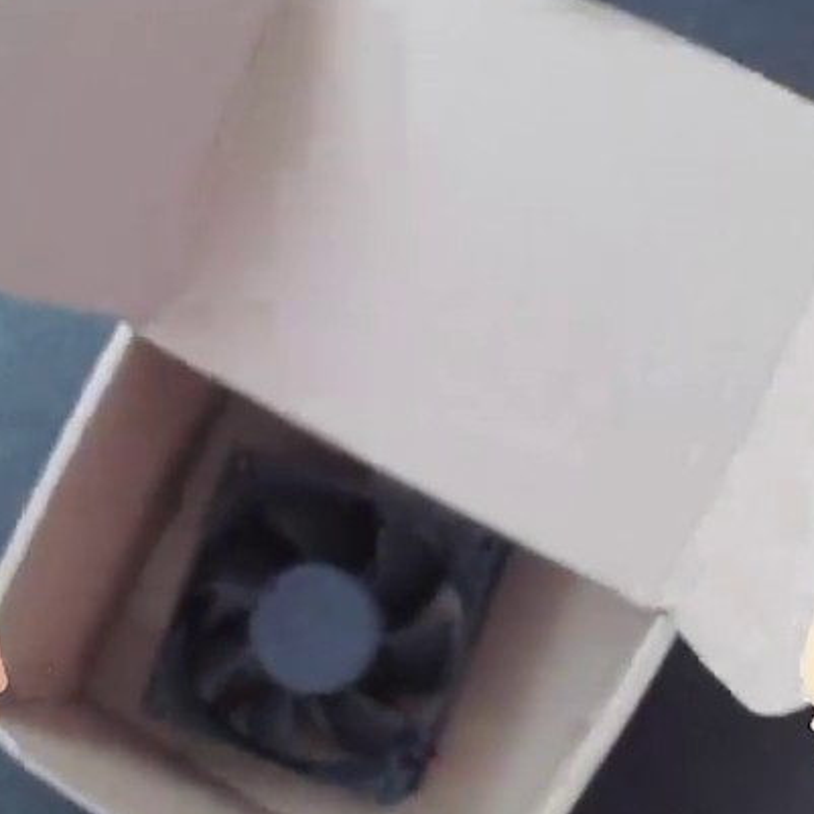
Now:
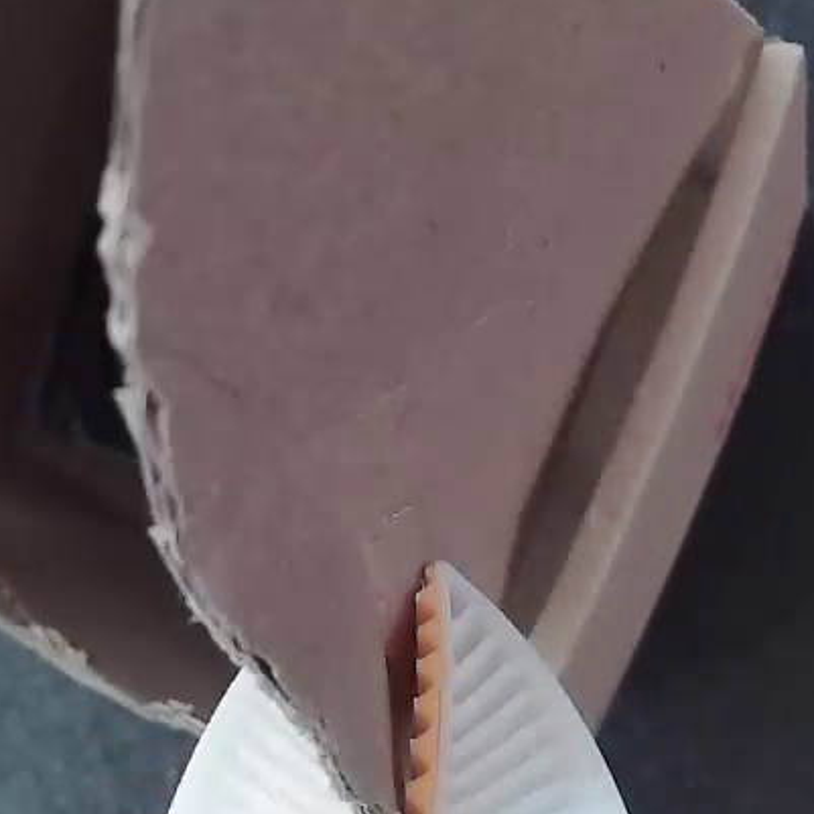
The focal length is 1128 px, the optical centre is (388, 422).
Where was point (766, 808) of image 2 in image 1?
out of view
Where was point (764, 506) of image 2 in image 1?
[612, 789]
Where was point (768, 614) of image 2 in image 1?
out of view
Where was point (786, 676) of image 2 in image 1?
out of view
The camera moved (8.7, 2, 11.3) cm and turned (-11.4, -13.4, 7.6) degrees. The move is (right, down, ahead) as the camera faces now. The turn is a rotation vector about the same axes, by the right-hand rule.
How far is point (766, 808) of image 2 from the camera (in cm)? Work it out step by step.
In image 1: out of view, so can't triangulate
Depth by eye ≈ 22.6 cm
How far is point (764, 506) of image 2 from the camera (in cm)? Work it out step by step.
In image 1: (612, 789)
Lens distortion: too large to triangulate
Depth by eye ≈ 22.4 cm
